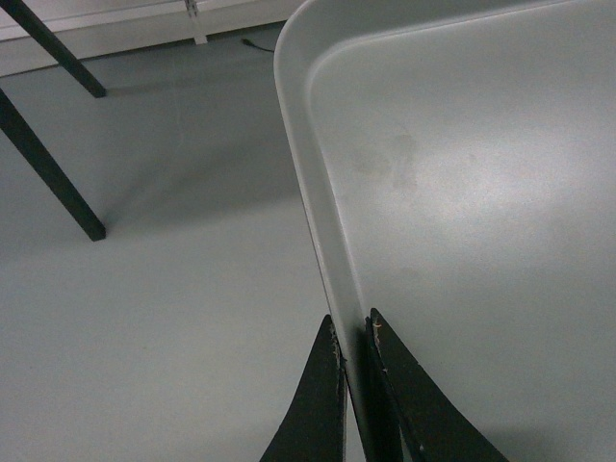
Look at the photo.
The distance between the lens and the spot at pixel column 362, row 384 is 84 millimeters.
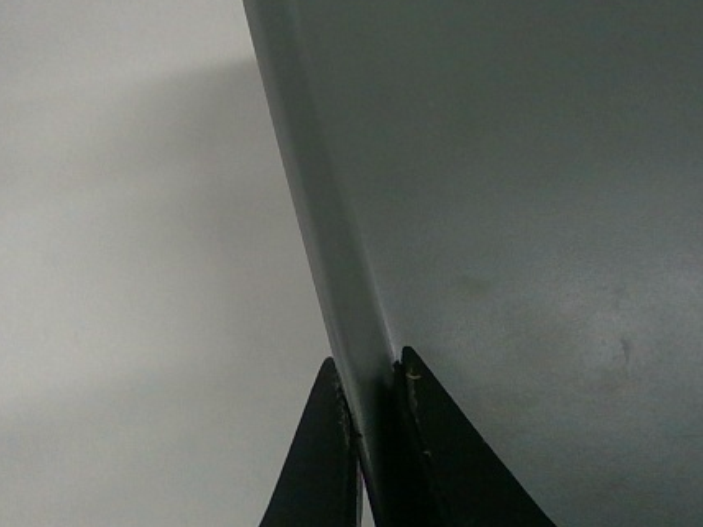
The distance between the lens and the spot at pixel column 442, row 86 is 124 millimeters.
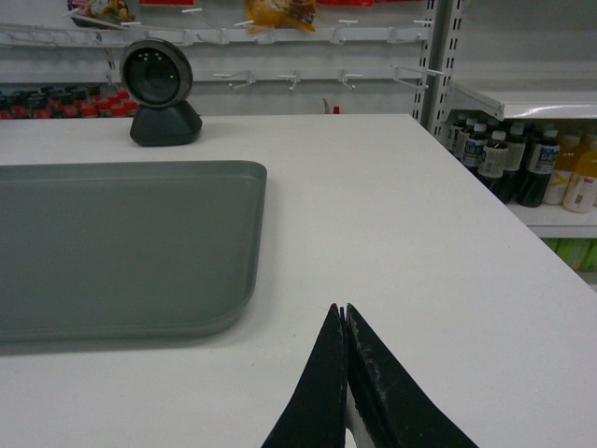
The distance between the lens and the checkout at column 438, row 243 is 319 millimeters.
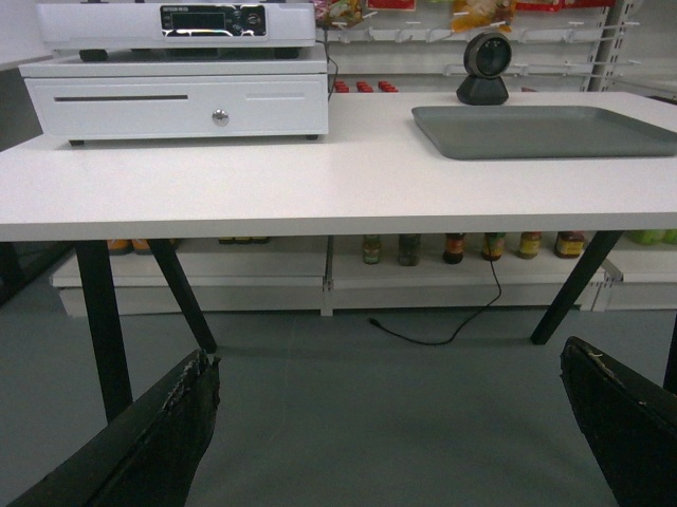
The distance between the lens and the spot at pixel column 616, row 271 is 1420 millimeters.
